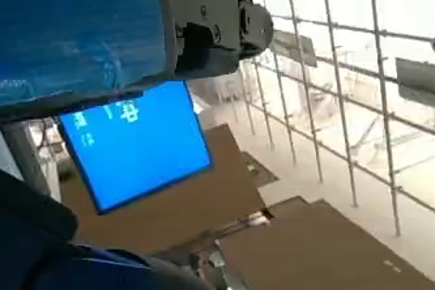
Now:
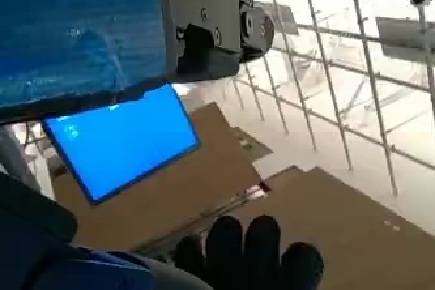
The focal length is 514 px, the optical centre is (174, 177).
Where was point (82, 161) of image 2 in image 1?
[95, 169]
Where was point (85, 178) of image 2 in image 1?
[96, 186]
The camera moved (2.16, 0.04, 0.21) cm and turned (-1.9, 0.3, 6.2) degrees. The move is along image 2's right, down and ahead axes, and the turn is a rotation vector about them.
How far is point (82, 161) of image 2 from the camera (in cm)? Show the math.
Match in image 1: (95, 169)
Lens distortion: small
With the camera's turn undone = (95, 169) rotated by (1.9, -0.3, -6.2) degrees = (91, 161)
Shift in x = 91 - 82 = 9 px, too small to triangulate
Depth ~ 133.1 cm
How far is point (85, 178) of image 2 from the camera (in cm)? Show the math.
Match in image 1: (96, 186)
Lens distortion: small
With the camera's turn undone = (96, 186) rotated by (1.9, -0.3, -6.2) degrees = (94, 178)
Shift in x = 94 - 85 = 9 px, too small to triangulate
Depth ~ 134.3 cm
